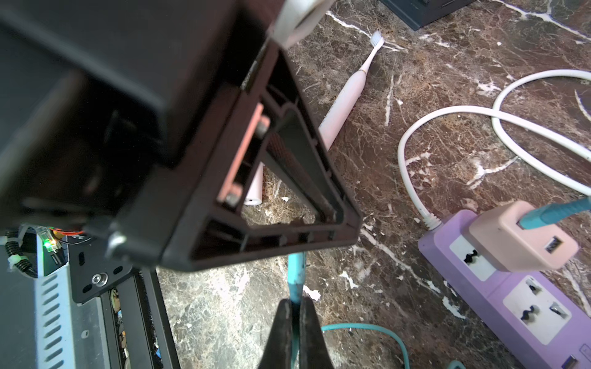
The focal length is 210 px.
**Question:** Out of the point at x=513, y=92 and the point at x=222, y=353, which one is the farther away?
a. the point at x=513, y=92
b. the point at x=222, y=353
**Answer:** a. the point at x=513, y=92

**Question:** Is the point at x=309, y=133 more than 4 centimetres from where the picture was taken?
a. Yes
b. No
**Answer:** a. Yes

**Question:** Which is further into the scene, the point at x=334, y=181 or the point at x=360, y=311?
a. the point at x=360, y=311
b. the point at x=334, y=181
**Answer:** a. the point at x=360, y=311

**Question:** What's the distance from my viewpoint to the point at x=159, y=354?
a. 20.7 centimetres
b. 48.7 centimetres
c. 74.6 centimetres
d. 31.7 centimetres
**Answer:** a. 20.7 centimetres

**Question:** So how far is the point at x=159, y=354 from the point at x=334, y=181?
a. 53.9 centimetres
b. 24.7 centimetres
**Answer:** b. 24.7 centimetres

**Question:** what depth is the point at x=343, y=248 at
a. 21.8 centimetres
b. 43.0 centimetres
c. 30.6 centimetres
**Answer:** a. 21.8 centimetres

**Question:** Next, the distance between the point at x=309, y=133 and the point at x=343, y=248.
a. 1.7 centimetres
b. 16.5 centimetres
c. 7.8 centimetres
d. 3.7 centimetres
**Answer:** b. 16.5 centimetres

